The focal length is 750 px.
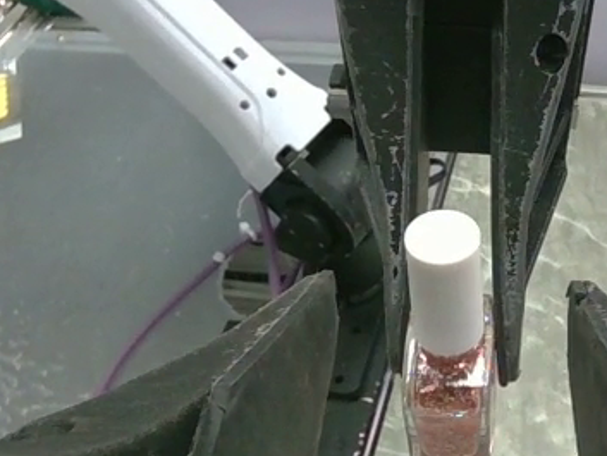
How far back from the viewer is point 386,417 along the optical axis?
1.663 ft

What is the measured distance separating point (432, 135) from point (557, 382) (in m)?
0.341

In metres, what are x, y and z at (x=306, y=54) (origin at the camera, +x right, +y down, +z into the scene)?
(0.006, -0.182, 0.797)

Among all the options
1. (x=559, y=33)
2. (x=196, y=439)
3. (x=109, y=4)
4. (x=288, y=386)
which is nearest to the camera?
(x=196, y=439)

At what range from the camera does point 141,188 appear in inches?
27.85

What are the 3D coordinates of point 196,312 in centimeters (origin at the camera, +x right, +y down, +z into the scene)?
(-7.6, 6.3, 59.9)

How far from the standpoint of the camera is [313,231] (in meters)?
0.475

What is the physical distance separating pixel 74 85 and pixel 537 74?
0.737 meters

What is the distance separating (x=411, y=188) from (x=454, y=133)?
0.027 m

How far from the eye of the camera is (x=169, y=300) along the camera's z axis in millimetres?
615

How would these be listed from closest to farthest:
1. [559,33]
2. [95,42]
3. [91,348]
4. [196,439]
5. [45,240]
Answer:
[196,439] → [559,33] → [91,348] → [45,240] → [95,42]

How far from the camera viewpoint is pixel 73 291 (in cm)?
64.7

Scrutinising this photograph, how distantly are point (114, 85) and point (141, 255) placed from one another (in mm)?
248

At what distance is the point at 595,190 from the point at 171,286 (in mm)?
351

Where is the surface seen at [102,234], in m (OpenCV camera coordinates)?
(-0.163, 0.005, 0.681)

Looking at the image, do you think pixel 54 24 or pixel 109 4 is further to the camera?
pixel 54 24

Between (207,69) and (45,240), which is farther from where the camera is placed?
(45,240)

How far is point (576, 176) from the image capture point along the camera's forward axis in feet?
1.975

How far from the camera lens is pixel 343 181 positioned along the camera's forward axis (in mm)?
467

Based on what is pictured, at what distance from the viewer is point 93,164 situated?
0.745 meters

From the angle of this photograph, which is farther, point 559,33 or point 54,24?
point 54,24

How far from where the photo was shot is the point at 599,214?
57.0 cm

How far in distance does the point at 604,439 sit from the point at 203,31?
411 mm
